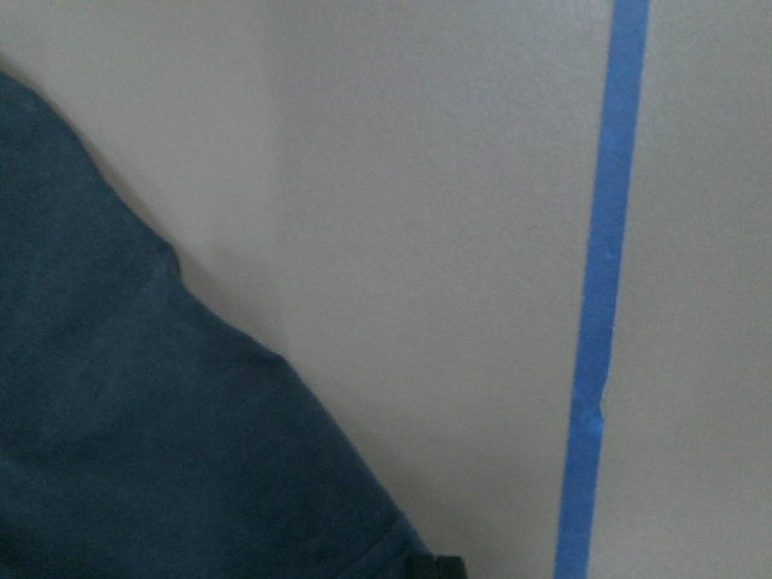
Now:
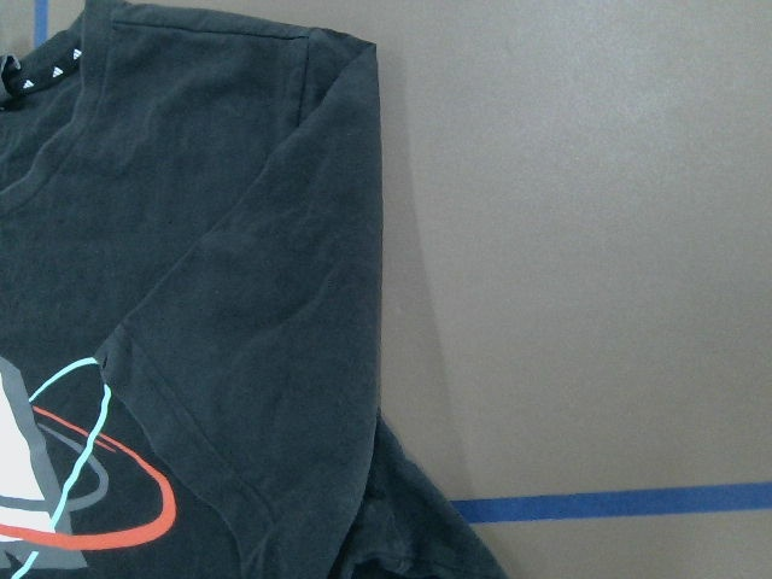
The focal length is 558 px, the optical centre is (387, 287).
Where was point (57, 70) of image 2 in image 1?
out of view
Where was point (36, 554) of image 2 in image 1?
out of view
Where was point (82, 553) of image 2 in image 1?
out of view
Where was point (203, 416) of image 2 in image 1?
out of view
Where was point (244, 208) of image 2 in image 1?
out of view
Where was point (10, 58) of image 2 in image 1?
out of view
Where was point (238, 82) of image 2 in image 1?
out of view
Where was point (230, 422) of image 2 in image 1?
out of view
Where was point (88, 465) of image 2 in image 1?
out of view
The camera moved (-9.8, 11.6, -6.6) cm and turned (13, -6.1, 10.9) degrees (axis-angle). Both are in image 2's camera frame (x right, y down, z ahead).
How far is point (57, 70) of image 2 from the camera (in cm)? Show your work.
In image 1: out of view, so can't triangulate
Depth: about 32.9 cm
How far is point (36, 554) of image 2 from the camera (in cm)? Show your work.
In image 1: out of view, so can't triangulate
Depth: about 28.6 cm
